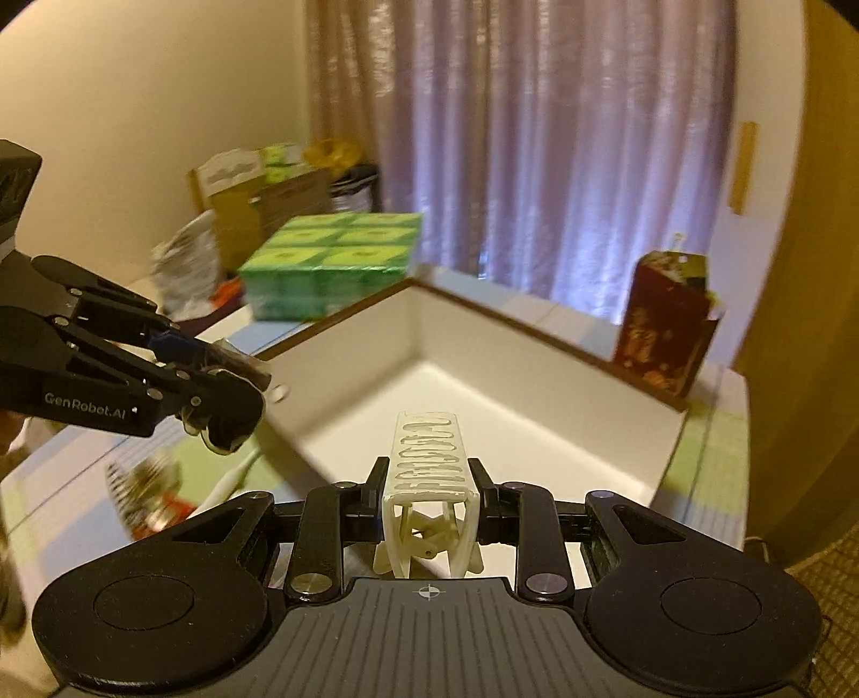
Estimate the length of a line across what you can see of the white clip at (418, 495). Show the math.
True span ≈ 2.4 cm
Edges: (383, 495), (479, 495)
Span in the image = 479 − 383 = 96 px
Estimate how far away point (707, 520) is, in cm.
31.6
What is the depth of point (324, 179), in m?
1.348
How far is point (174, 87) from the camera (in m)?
1.122
